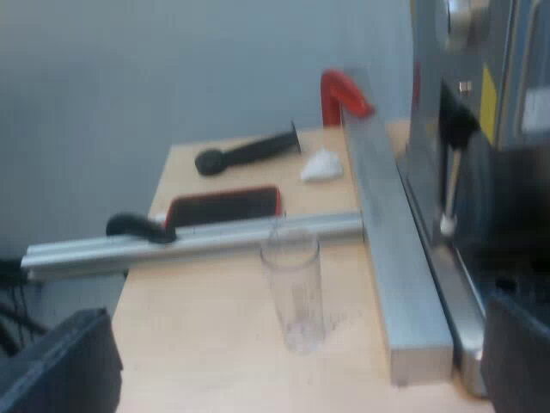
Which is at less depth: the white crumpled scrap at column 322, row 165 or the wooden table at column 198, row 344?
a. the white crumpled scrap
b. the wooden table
b
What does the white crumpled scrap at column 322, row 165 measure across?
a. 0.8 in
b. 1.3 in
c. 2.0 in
c
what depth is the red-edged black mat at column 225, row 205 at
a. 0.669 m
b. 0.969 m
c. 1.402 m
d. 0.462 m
a
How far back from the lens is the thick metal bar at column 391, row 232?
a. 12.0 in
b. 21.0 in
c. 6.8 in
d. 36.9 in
b
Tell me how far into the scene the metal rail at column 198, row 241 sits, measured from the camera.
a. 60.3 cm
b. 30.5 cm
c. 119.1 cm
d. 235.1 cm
a
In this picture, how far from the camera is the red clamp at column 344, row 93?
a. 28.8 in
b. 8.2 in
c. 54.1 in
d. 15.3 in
a
